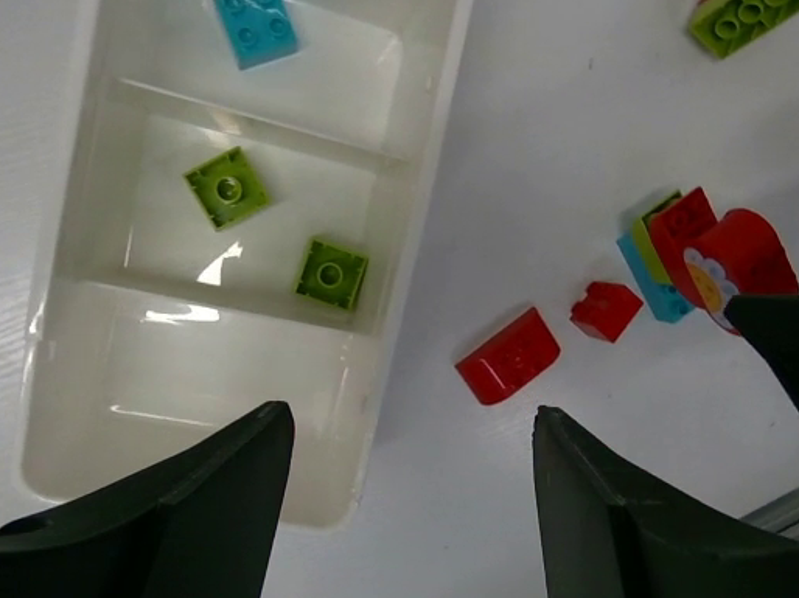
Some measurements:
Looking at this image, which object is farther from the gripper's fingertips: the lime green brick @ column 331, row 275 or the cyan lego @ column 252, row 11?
cyan lego
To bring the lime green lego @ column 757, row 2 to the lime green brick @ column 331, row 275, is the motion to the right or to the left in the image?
left
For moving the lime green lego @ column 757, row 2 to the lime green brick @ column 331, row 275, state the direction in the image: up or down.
down
